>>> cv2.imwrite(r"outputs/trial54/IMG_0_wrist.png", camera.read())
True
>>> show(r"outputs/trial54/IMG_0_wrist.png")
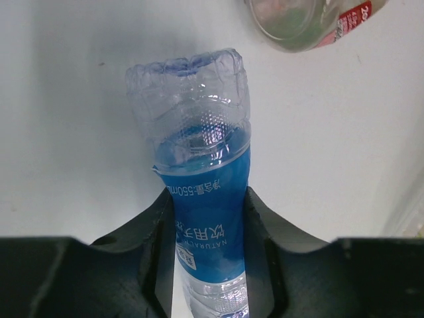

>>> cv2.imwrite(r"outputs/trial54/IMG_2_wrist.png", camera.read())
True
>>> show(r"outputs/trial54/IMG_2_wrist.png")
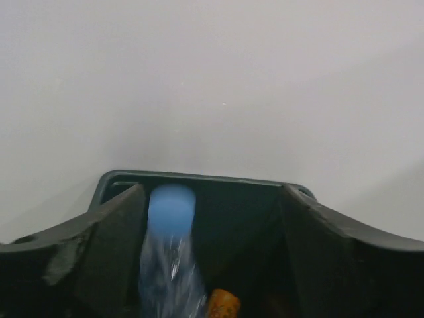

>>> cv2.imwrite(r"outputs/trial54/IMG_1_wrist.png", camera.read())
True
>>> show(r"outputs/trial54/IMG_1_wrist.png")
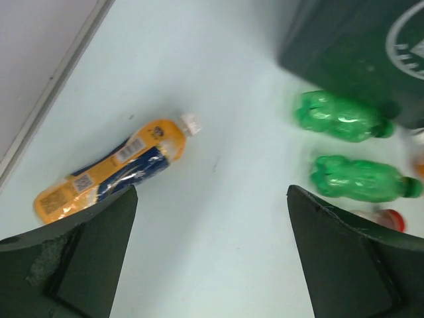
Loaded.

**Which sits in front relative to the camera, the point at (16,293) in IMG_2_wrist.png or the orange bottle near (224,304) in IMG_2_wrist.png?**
point at (16,293) in IMG_2_wrist.png

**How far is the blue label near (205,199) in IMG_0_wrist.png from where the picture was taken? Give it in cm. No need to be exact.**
12

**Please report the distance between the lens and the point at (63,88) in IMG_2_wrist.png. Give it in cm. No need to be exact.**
29

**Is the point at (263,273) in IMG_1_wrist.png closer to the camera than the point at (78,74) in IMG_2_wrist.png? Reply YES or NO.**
NO

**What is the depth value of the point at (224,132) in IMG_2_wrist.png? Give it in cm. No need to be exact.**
35

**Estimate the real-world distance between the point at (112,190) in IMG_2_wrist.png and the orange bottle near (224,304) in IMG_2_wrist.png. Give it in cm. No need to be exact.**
36

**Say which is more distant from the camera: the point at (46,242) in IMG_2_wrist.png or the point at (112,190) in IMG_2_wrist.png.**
point at (112,190) in IMG_2_wrist.png

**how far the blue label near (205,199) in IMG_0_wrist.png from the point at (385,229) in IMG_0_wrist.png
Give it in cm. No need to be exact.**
28

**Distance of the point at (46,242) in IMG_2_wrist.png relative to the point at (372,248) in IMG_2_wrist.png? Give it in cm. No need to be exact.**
9

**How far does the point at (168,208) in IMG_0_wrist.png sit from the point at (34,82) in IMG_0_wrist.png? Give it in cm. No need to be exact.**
10

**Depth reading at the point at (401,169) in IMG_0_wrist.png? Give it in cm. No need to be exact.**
27

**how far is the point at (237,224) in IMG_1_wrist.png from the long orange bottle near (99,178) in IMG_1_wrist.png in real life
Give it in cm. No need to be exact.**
19

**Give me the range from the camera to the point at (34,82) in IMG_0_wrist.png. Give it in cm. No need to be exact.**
14

